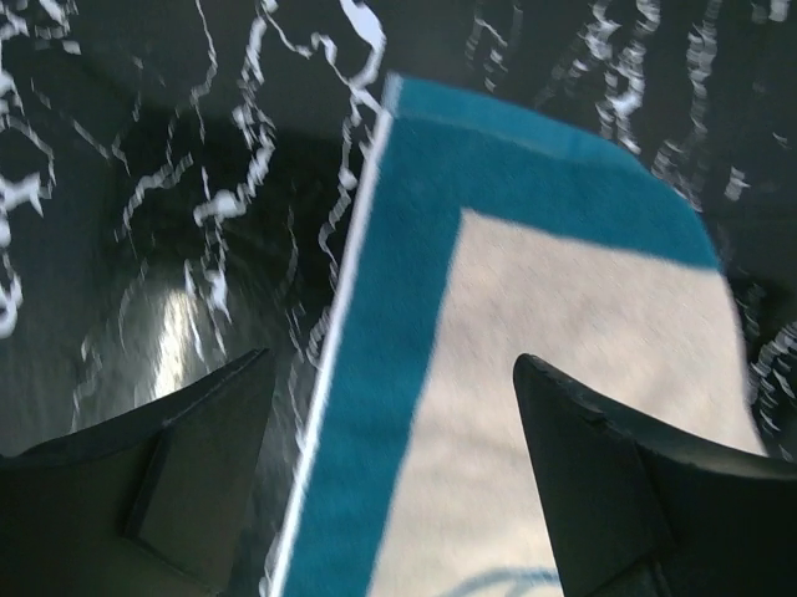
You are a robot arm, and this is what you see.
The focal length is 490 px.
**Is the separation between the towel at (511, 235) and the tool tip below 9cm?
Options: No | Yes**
No

